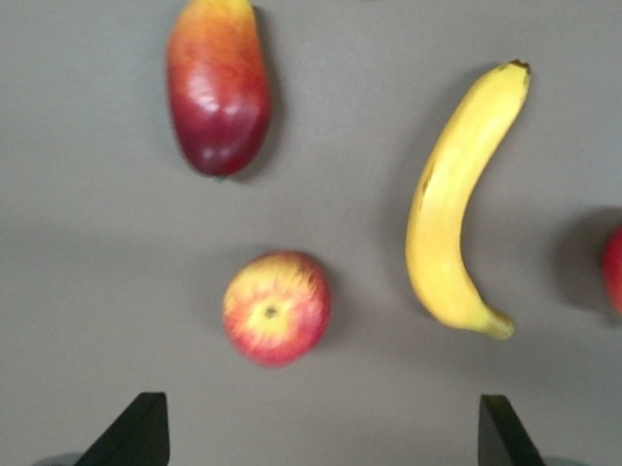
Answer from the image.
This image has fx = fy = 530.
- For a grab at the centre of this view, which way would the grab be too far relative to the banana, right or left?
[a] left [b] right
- [a]
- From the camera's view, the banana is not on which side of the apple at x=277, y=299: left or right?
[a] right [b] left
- [b]
